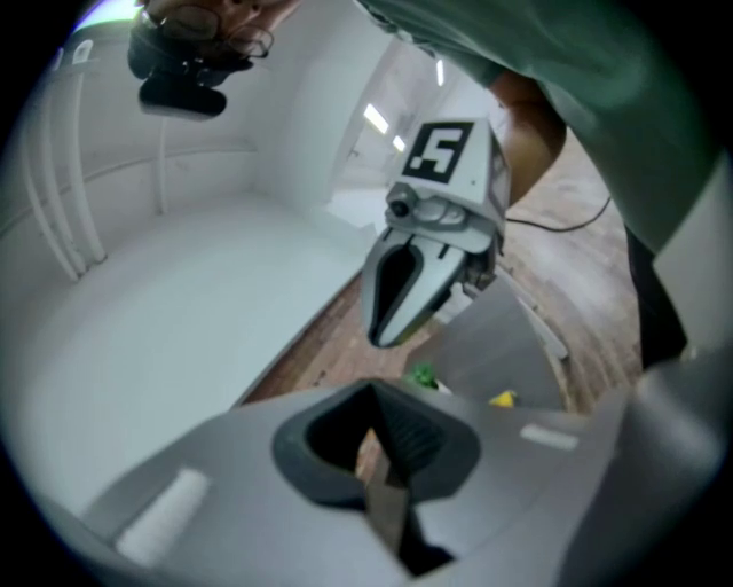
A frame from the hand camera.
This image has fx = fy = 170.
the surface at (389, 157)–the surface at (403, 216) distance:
5.43 m
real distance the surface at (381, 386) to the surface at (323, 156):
1.72 m
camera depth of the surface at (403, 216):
0.14 m
